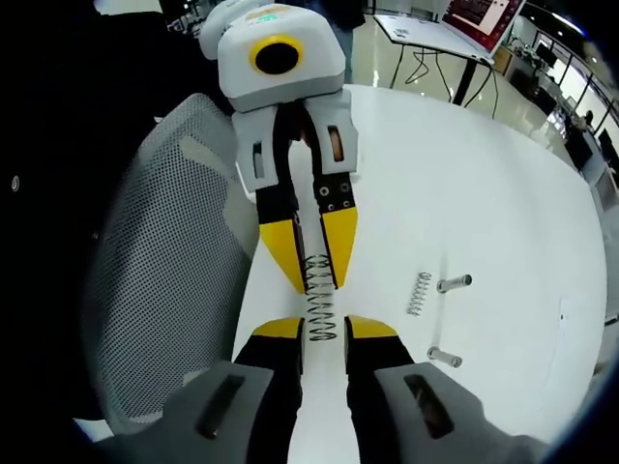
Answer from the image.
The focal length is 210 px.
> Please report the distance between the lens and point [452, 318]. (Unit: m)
0.193 m
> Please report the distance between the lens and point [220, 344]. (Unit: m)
0.243 m
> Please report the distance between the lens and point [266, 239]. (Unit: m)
0.122 m
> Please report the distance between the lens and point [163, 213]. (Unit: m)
0.168 m
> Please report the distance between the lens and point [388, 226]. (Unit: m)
0.247 m
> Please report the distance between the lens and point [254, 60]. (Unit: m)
0.070 m
